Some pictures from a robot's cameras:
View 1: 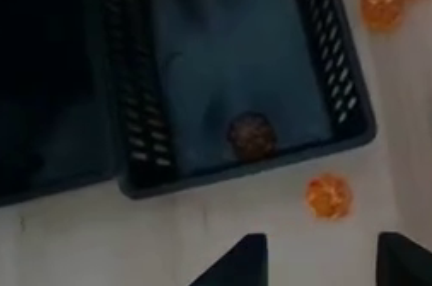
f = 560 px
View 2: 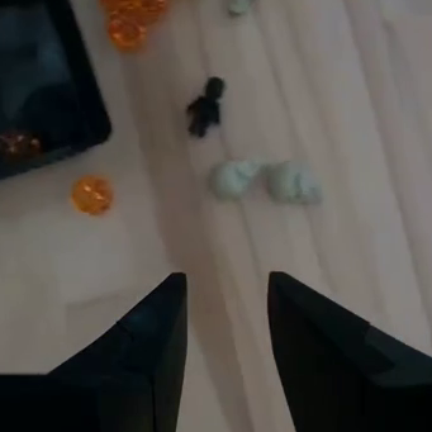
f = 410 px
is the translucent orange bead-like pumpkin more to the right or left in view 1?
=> right
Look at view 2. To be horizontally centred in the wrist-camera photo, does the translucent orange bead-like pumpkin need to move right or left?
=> right
